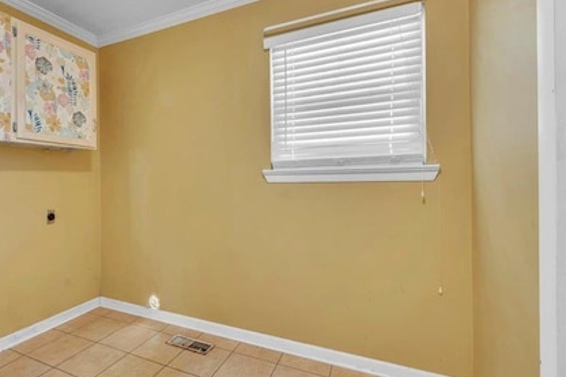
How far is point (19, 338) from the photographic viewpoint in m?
2.02

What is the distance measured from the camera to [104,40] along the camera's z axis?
263cm

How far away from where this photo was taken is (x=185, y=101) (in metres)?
2.38

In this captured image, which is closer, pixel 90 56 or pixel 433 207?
pixel 433 207

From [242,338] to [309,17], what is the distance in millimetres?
2296

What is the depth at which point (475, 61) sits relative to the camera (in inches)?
68.4

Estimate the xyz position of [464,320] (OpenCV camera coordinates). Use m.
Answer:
(0.95, 0.72, 1.89)

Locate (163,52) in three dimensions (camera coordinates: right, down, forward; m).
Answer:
(-1.03, -1.16, 2.44)

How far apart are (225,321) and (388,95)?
6.32 ft

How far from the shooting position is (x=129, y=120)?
2568mm

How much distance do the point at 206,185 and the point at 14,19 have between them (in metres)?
1.71

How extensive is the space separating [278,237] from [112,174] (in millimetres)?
1708

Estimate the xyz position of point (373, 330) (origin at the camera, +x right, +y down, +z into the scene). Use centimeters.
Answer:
(51, 86, 201)

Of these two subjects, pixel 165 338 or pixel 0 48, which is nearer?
pixel 0 48

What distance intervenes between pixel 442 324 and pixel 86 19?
341cm

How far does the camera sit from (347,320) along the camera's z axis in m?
2.06

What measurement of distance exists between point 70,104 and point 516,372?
9.69 feet

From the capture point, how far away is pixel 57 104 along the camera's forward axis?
2.04 m

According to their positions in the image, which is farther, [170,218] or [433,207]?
[170,218]

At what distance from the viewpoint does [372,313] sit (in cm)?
202

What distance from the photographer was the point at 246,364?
6.63 feet
